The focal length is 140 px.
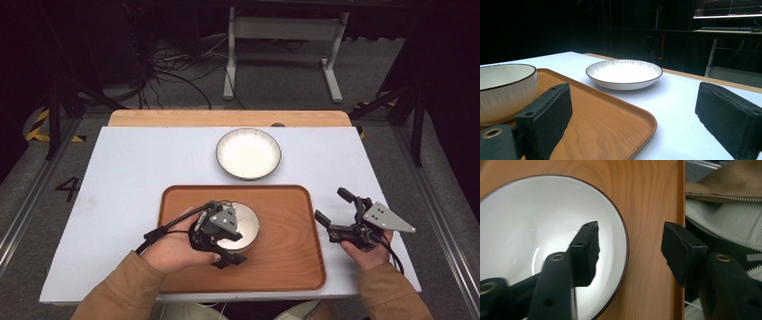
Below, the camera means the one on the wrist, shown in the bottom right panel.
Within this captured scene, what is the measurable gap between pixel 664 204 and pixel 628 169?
7.3cm

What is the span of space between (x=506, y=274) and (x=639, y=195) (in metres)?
0.167

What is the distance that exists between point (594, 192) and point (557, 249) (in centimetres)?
7.4

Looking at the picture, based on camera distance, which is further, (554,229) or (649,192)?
(649,192)

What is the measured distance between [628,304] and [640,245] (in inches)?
2.61

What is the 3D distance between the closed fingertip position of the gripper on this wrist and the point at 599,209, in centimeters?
3.6

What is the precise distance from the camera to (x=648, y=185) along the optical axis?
0.201 meters

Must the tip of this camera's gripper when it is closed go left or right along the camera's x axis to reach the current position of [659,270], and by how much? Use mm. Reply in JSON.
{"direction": "right", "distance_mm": 39}

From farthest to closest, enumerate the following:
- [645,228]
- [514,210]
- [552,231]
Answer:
1. [645,228]
2. [552,231]
3. [514,210]

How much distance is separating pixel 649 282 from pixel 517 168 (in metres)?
0.221

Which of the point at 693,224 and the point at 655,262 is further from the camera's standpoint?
the point at 693,224

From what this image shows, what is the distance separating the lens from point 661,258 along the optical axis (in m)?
0.170

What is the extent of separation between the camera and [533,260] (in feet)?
0.465

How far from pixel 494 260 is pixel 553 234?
53mm

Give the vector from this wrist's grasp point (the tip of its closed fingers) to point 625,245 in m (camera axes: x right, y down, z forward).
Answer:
(-0.001, 0.009, 0.000)

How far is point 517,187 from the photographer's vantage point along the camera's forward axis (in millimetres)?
111

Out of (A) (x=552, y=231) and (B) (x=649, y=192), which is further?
(B) (x=649, y=192)

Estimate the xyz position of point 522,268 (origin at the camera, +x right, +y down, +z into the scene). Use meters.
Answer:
(-0.093, 0.027, 0.136)

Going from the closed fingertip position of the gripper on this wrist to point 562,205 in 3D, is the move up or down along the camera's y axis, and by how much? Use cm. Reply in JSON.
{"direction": "up", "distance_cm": 2.7}

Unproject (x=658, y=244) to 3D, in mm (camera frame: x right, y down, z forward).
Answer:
(46, 5, 176)

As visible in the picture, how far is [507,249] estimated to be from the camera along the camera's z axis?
12.3cm

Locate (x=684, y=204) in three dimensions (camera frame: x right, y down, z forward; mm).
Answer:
(84, -47, 190)

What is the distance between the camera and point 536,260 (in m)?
0.143

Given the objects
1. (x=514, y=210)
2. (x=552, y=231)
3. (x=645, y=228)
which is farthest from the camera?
(x=645, y=228)

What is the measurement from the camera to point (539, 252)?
147 mm

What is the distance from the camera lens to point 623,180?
0.652ft

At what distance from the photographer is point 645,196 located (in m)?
0.195
